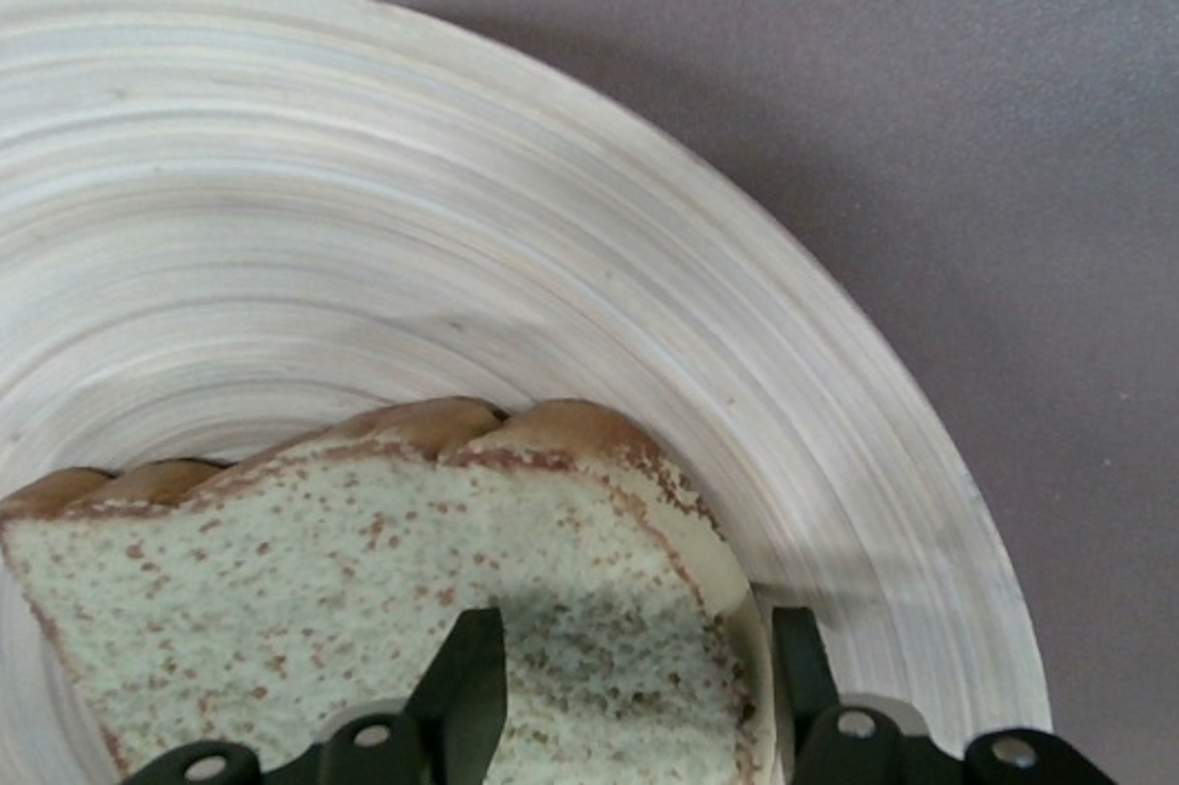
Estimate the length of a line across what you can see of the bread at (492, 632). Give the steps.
Actual size ~ 13.5 cm
Endpoints: (50, 636), (762, 630)
Size in pixels = sqrt((762 - 50)**2 + (636 - 630)**2) = 712 px
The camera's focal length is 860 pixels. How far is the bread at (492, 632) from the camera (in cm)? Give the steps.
Distance from the camera = focal length * actual size / size in pixels = 860 * 13.5 / 712 = 16.3 cm
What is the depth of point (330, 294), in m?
0.156
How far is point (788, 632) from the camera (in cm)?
14.6
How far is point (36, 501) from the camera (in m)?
0.160
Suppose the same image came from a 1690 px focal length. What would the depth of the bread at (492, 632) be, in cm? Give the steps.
Distance from the camera = focal length * actual size / size in pixels = 1690 * 13.5 / 712 = 32.0 cm
